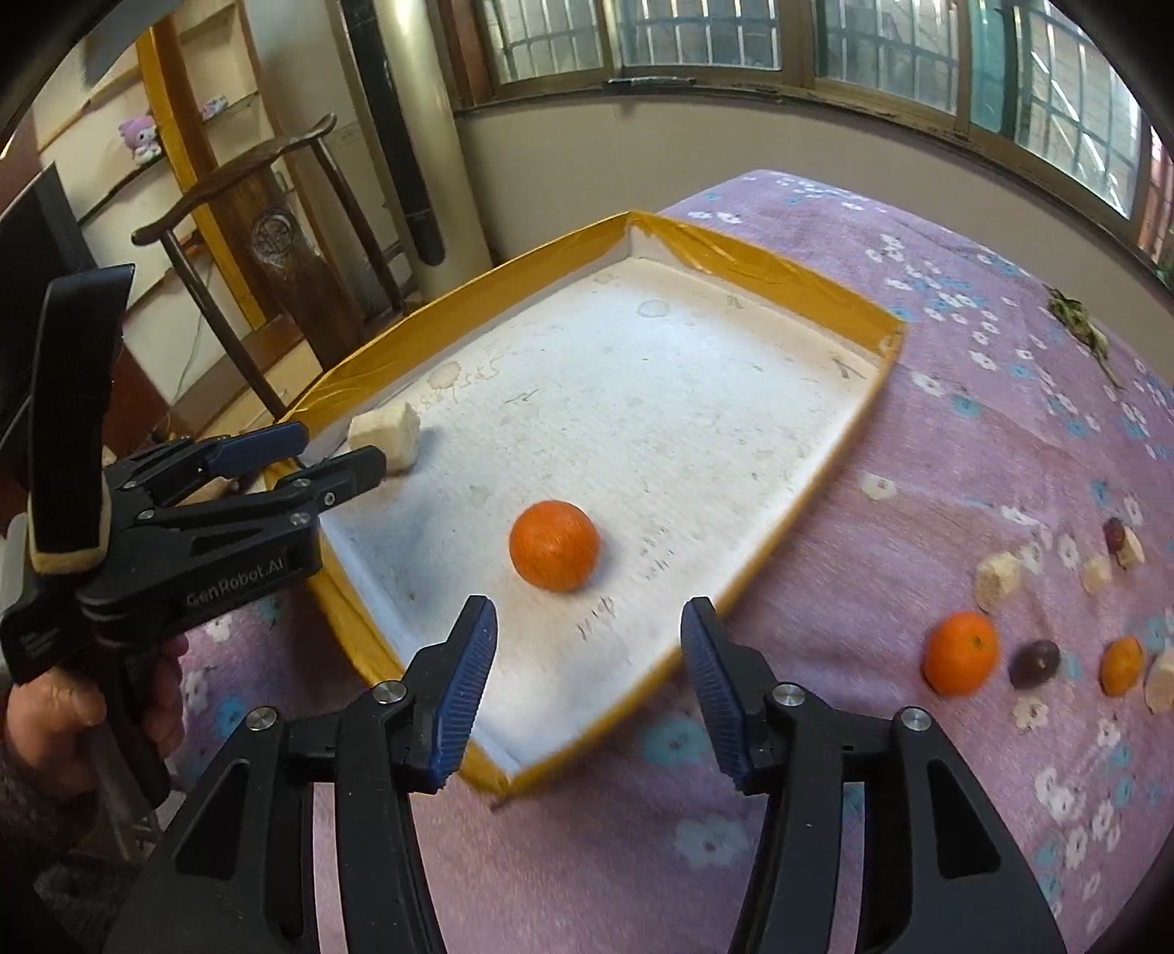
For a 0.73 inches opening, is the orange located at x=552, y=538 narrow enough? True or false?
False.
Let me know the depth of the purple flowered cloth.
Estimated at 7.2 inches.
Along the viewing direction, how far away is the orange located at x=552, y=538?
Estimated at 6.4 inches.
